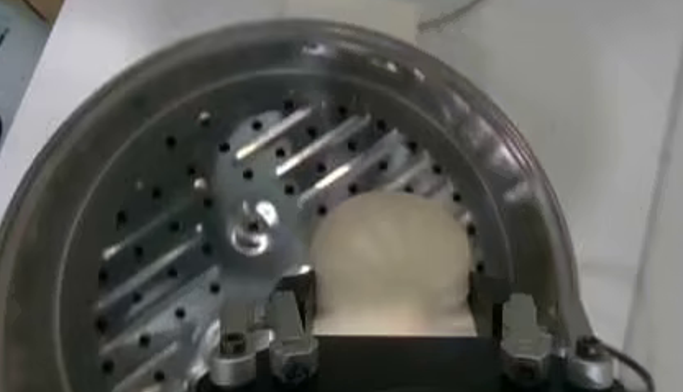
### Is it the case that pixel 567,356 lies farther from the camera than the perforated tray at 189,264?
nope

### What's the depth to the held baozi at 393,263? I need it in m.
around 0.230 m

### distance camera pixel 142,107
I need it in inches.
around 12.2 in

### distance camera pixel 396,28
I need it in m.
around 0.318 m

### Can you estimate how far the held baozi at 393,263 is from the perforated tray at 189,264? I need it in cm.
around 15.9 cm

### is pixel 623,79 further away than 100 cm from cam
nope

